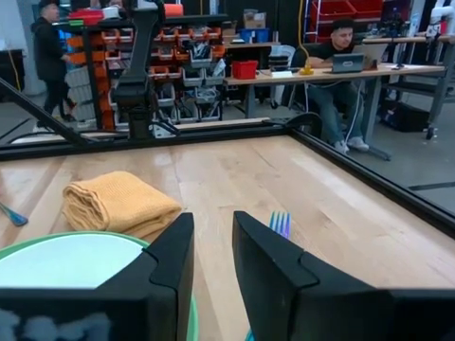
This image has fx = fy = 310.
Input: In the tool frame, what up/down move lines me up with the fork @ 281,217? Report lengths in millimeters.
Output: Down 137 millimeters.
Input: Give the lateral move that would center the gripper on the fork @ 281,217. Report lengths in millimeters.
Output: Right 114 millimeters.
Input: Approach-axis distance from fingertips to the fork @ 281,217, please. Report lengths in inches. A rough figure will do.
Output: Around 10 inches.
